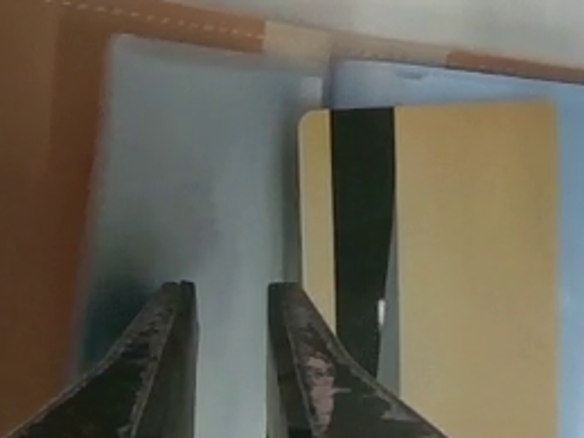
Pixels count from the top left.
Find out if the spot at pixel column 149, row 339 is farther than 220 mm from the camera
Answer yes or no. No
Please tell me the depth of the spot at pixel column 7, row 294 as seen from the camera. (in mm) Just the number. 159
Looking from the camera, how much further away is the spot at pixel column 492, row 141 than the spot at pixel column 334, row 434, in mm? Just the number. 94
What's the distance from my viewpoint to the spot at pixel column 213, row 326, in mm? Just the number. 174
